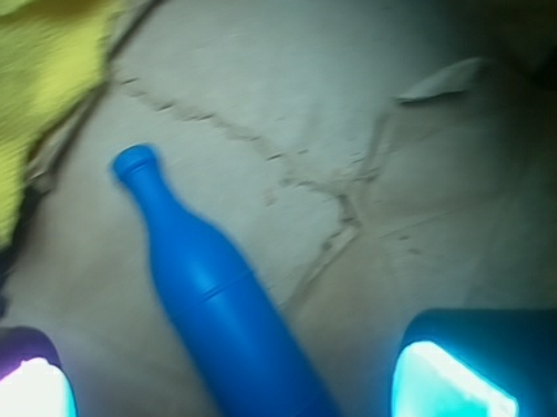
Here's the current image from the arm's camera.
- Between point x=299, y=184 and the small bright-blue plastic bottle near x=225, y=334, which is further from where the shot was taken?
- Point x=299, y=184.
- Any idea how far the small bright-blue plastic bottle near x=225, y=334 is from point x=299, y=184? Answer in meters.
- 0.058 m.
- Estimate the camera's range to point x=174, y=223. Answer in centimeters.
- 13.7 cm.
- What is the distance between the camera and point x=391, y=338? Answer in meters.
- 0.156 m.
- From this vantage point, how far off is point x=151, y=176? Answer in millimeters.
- 142 mm.
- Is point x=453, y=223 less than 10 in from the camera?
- Yes.
